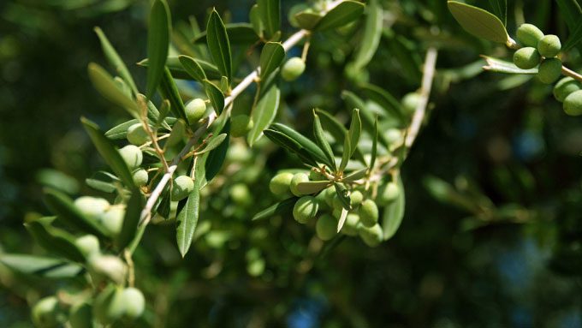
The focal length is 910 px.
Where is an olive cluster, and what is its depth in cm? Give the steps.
Position in the image: (335, 207)
Edges: (269, 187), (377, 217)
Size in pixels = √((377 - 269)² + (217 - 187)²) = 112 px
True size ≈ 6.5 cm
Depth = focal length · true size / size in pixels = 910 · 6.5 / 112 = 52.8 cm
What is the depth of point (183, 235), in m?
0.49
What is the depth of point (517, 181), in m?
0.81
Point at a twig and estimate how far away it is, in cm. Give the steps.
Position in the image: (423, 97)
Edges: (409, 147), (434, 48)
Size in pixels = √((434 - 409)² + (147 - 48)²) = 102 px
True size ≈ 7.3 cm
Depth = focal length · true size / size in pixels = 910 · 7.3 / 102 = 65.1 cm
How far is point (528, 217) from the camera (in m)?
0.79
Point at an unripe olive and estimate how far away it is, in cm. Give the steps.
Position in the image: (108, 267)
Edges: (87, 260), (125, 273)
Size in pixels = √((125 - 87)² + (273 - 260)²) = 40 px
True size ≈ 1.8 cm
Depth = focal length · true size / size in pixels = 910 · 1.8 / 40 = 41.0 cm
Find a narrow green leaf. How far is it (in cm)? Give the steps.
Position in the image: (188, 220)
Edges: (182, 257), (198, 180)
Size in pixels = √((198 - 182)² + (257 - 180)²) = 79 px
True size ≈ 4.3 cm
Depth = focal length · true size / size in pixels = 910 · 4.3 / 79 = 49.5 cm
